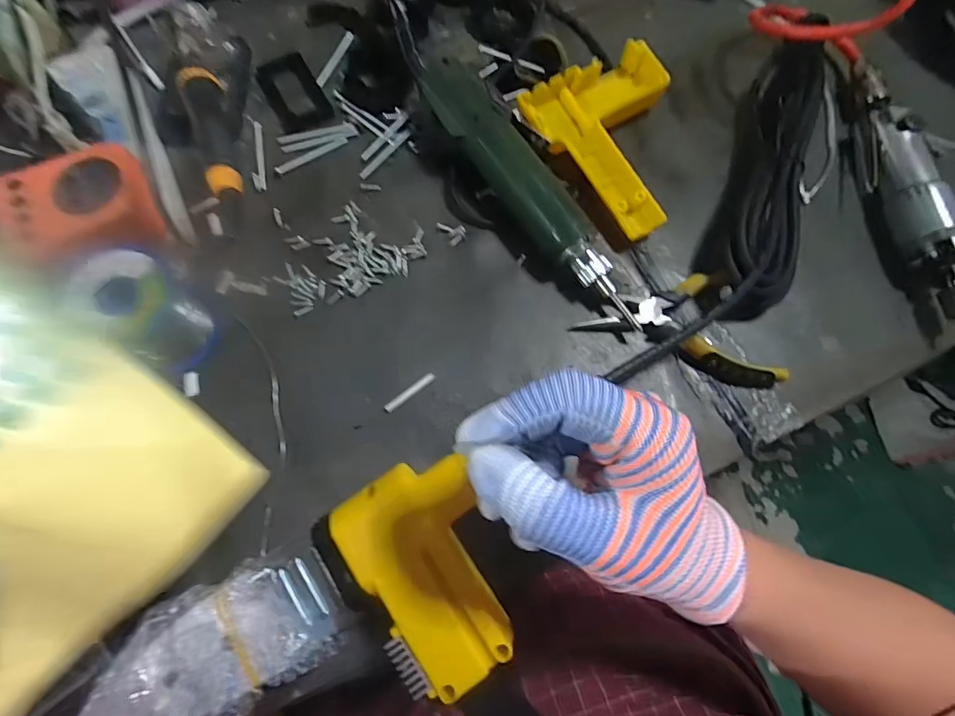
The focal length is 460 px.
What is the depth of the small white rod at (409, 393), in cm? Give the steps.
Opposite edges: (384, 411), (434, 374)
Real size ~ 4.4 cm
Apparent size = sqrt((434 - 384)**2 + (411 - 374)**2) = 62 px
Depth = focal length * real size / apparent size = 460 * 4.4 / 62 = 32.6 cm
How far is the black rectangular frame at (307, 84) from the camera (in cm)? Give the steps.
Opposite edges: (273, 58), (313, 127)
Real size ~ 6.9 cm
Apparent size = sqrt((313 - 273)**2 + (127 - 58)**2) = 80 px
Depth = focal length * real size / apparent size = 460 * 6.9 / 80 = 39.7 cm
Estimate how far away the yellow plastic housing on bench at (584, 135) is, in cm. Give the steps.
Opposite edges: (554, 75), (665, 222)
Real size ~ 15.0 cm
Apparent size = sqrt((665 - 554)**2 + (222 - 75)**2) = 184 px
Depth = focal length * real size / apparent size = 460 * 15.0 / 184 = 37.5 cm
